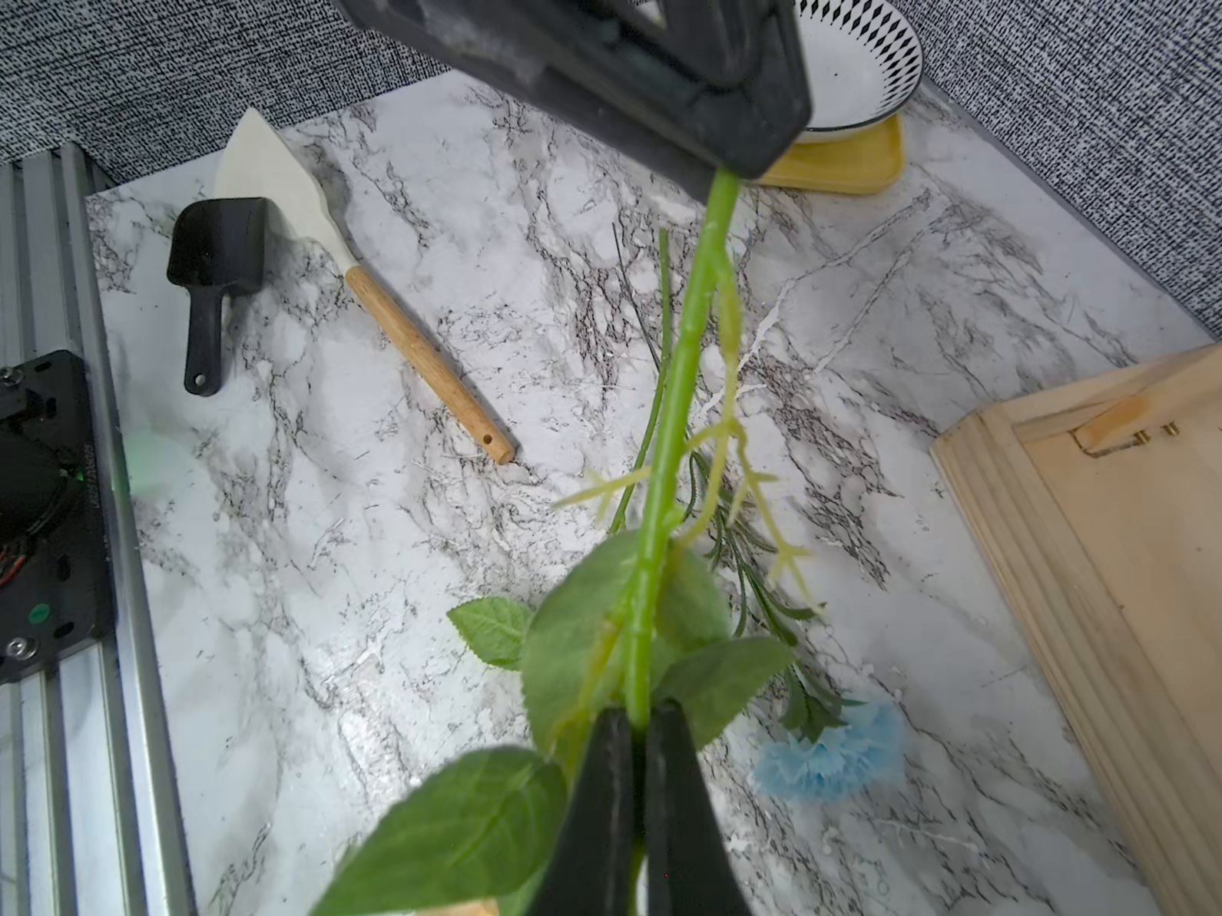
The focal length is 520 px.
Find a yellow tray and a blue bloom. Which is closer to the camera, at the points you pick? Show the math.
Yellow tray: at (859, 164), depth ≈ 42.9 cm
Blue bloom: at (828, 769), depth ≈ 22.3 cm
Depths: 22.3 < 42.9
Closer: blue bloom
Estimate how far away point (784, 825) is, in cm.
26.2
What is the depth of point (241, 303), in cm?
38.8
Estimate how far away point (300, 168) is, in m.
0.393
